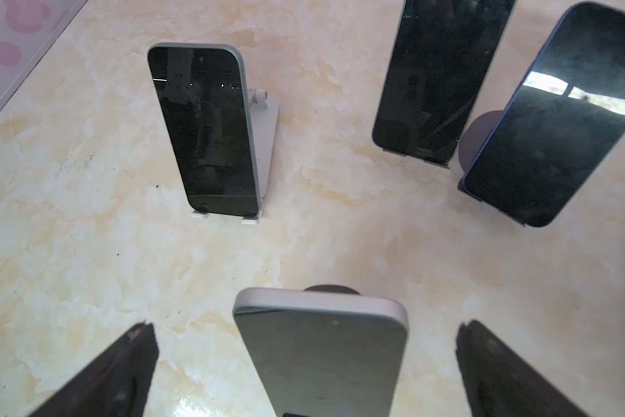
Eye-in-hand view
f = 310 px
Input: What direction, left or right, puts the gripper in line with the white stand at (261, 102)?
Output: Left.
Input: what correction lines the end effector up with the phone at (609, 56)? horizontal and vertical
(in cm)
Output: Right: 20.4 cm, up: 5.4 cm.
Input: What's the remaining forward stroke to the white stand, in cm?
Output: 26.2 cm.
Input: Depth of the phone at (609, 56) from the viewer, in cm?
Output: 20.5 cm.
